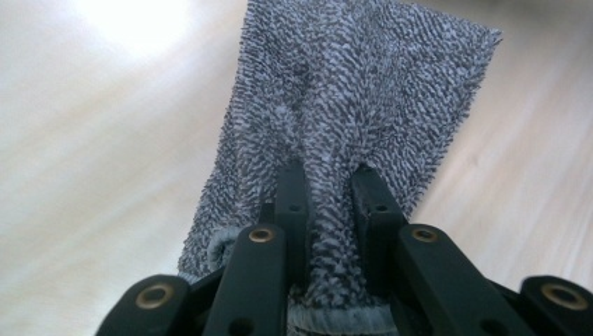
1. How far does the soft grey terry cloth @ 364,105 lie from the point of view of this shot?
(a) 19.2 cm (b) 5.0 cm (c) 9.8 cm (d) 2.5 cm
c
2. Say whether pixel 490,242 is located less than 20 cm from the camera that shot this.
(a) No (b) Yes
b
3. Pixel 446,198 or pixel 232,174: which one is nearer the camera?
(a) pixel 232,174 (b) pixel 446,198
a
